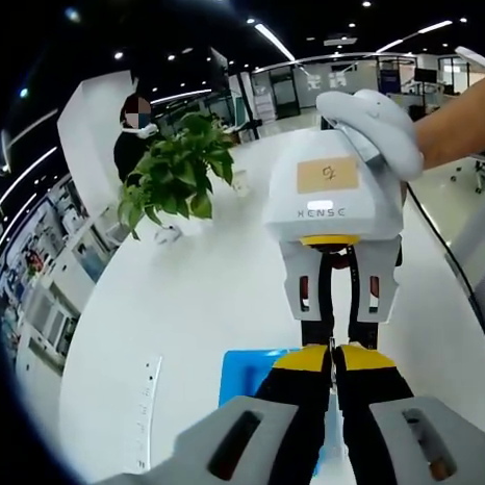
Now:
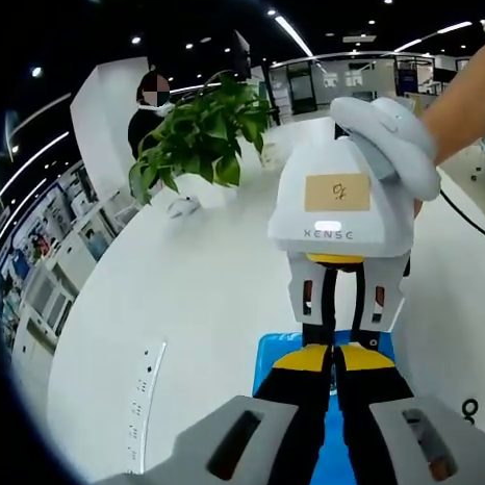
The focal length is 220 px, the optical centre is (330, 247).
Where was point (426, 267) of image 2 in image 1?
hidden
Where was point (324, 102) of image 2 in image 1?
[307, 105]
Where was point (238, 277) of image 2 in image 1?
[213, 303]
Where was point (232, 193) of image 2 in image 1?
[208, 222]
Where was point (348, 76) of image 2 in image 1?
[331, 78]
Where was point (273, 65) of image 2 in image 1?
[255, 70]
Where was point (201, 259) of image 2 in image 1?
[184, 286]
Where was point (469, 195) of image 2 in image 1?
[448, 197]
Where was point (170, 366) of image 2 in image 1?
[168, 378]
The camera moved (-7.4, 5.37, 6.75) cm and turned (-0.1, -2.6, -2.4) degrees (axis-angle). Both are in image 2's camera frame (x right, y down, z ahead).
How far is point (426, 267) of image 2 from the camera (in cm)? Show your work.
Match in image 1: hidden, so can't triangulate
Depth by eye ~ 29.3 cm
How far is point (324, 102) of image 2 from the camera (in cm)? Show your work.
Match in image 1: (307, 105)
Lens distortion: too large to triangulate
Depth by eye ~ 505.3 cm
